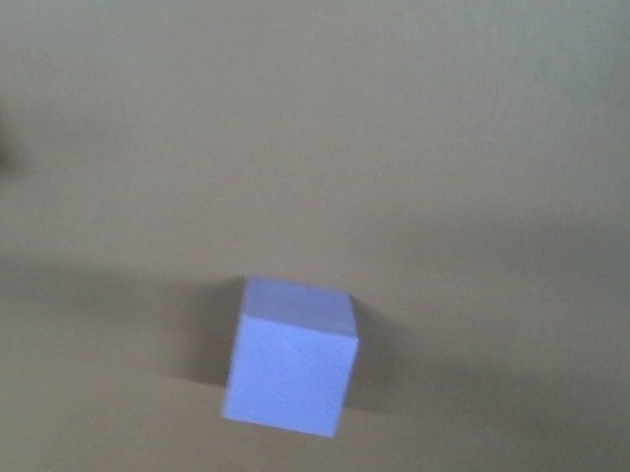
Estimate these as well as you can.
> Depth reading at the purple block seen at [291, 354]? A rough figure will do.
~30 cm
> What depth does the camera see pixel [195, 394] at? A rough figure will do.
~38 cm
> In terms of distance from the camera, does pixel [211, 94] exceed pixel [31, 463]? Write 1 for yes and 0 for no.
0
> Distance between the purple block seen at [291, 354] and pixel [582, 107] please
A rough figure will do.
~21 cm
